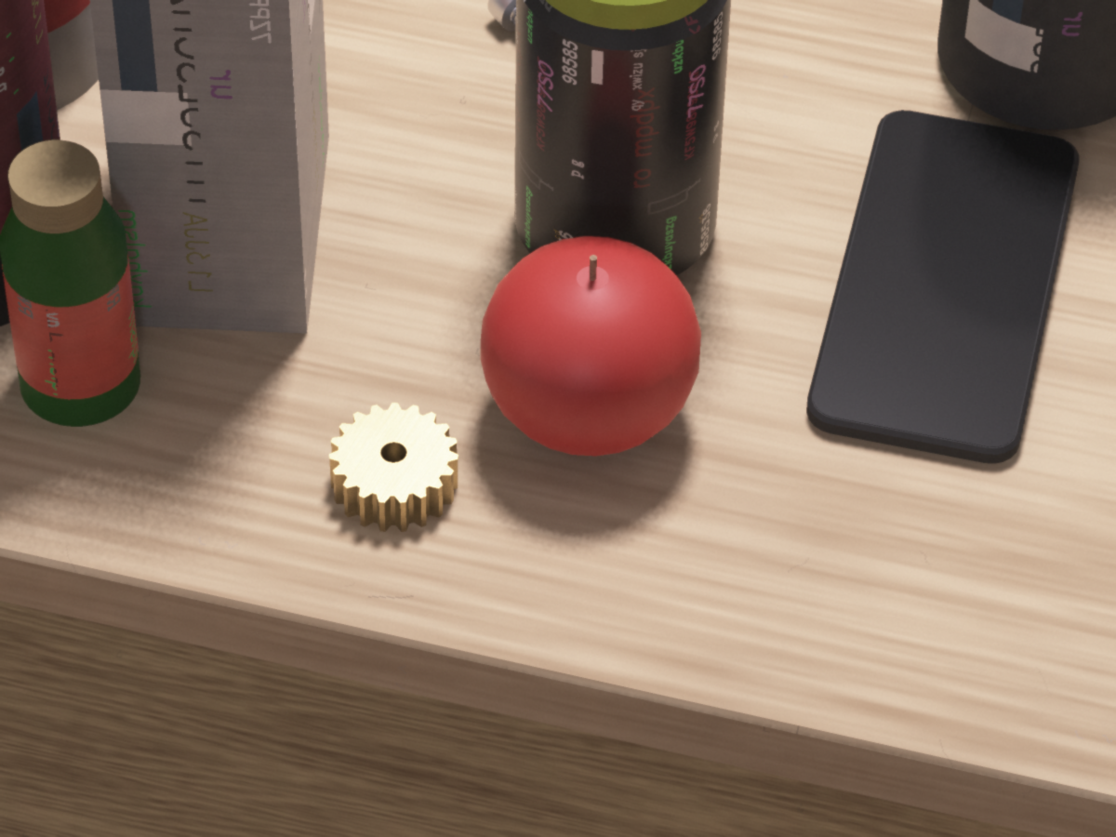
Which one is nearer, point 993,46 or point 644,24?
point 644,24

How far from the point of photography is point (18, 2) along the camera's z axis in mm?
1286

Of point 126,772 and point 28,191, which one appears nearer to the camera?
point 28,191

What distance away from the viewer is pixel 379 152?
1.439 m

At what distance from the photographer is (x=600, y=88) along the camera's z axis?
4.306 ft

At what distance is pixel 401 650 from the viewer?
4.268 ft

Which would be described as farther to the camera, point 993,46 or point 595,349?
point 993,46

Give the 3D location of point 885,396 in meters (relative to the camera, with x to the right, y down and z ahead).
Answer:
(0.114, -0.008, 1.357)

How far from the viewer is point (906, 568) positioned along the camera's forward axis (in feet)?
4.329

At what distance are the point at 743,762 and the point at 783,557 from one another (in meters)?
0.073

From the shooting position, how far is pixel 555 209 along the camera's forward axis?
1.368m

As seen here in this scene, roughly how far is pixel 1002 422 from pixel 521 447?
6.54 inches

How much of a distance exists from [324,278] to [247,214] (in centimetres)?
7.1

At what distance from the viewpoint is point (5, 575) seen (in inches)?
52.29

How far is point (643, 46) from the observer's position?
1298 millimetres

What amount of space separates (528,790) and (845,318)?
76.1 cm

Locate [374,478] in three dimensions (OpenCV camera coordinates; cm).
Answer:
(-6.2, 2.0, 132.1)
